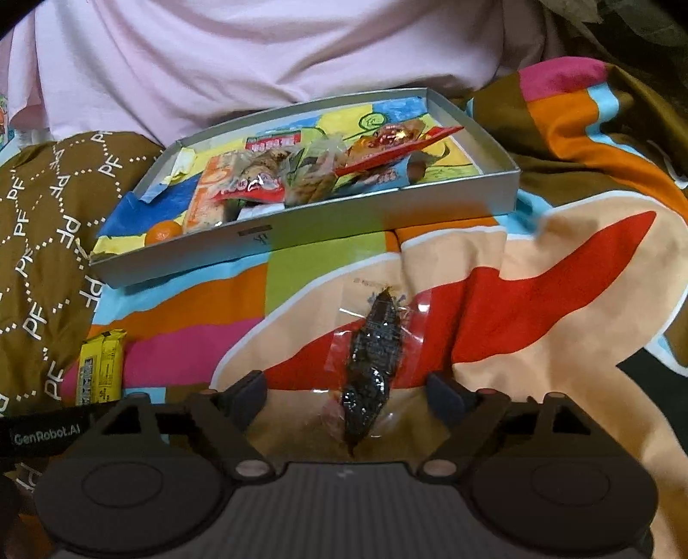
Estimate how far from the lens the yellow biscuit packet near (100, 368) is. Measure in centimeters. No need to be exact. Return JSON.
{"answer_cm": 17}
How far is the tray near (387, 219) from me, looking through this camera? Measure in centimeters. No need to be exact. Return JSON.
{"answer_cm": 20}
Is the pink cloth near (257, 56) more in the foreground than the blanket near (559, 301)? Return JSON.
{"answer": false}
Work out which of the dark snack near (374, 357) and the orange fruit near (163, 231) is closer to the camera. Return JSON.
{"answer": "dark snack"}
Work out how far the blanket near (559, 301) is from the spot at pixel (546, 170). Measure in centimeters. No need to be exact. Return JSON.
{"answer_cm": 11}
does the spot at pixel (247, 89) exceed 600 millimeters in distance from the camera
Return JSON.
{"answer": false}
